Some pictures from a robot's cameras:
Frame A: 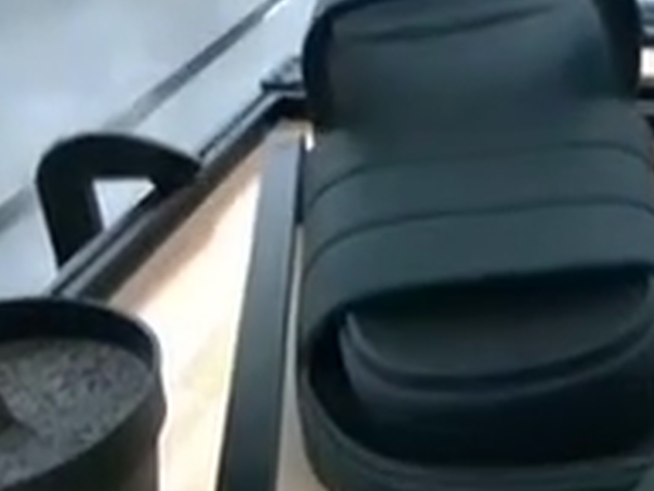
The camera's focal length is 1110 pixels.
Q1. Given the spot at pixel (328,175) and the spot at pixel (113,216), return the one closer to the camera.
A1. the spot at pixel (328,175)

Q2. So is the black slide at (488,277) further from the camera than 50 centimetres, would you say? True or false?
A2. false

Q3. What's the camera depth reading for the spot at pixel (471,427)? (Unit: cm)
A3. approx. 21.9 centimetres

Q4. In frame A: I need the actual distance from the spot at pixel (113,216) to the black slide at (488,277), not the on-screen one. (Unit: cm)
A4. approx. 54.8 centimetres

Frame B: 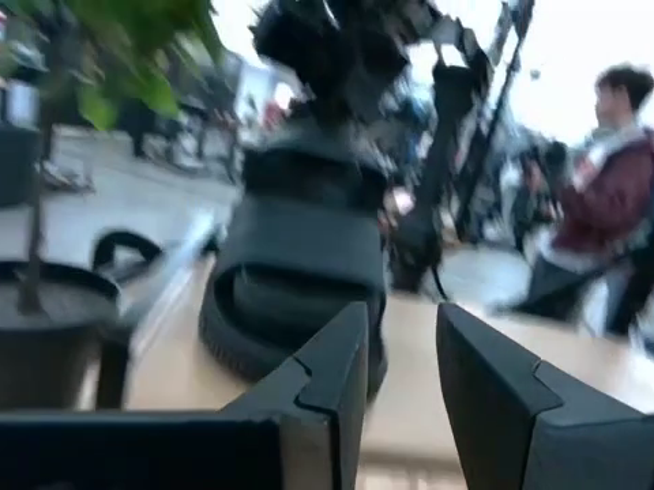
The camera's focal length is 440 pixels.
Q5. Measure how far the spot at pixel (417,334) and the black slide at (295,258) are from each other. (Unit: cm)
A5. approx. 11.4 centimetres

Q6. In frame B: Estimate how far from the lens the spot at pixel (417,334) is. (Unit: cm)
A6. approx. 29.0 centimetres

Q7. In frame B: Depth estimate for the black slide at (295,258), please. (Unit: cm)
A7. approx. 22.4 centimetres

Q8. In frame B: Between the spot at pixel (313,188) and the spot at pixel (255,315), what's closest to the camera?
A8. the spot at pixel (255,315)

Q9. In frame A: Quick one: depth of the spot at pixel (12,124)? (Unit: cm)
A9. approx. 345.1 centimetres

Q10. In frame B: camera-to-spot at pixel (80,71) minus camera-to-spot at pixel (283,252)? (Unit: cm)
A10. approx. 4.0 centimetres

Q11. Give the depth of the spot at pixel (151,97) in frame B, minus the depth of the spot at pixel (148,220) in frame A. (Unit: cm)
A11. -42.8 centimetres

